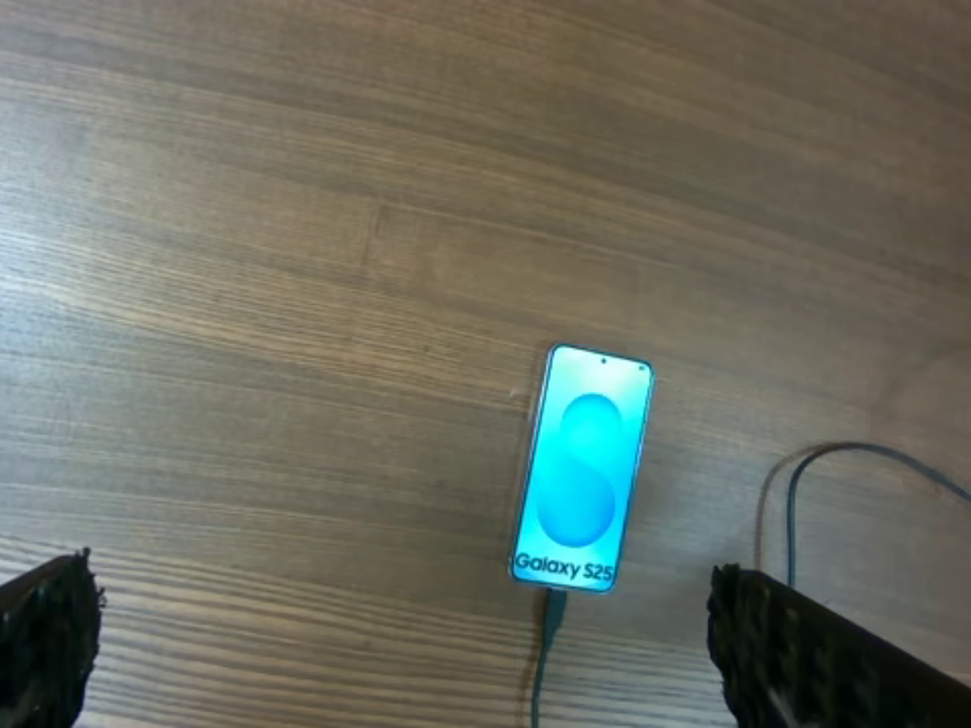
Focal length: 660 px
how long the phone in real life Around 0.145 meters, longest side.
